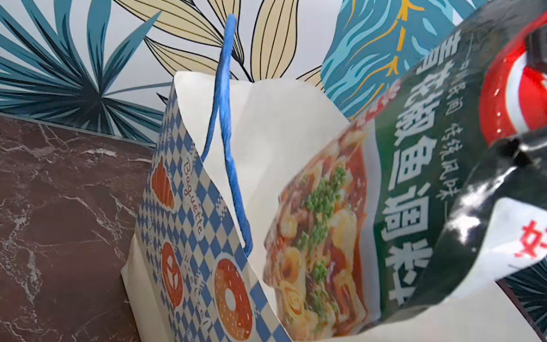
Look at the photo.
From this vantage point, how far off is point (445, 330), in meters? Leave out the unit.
0.319

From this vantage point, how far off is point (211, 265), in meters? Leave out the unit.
0.247

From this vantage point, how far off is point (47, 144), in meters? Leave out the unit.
0.556

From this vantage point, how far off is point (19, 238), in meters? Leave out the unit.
0.431

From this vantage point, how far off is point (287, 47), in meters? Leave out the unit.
0.666

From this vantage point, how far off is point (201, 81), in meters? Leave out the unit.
0.332

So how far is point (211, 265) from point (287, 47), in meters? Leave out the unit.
0.491

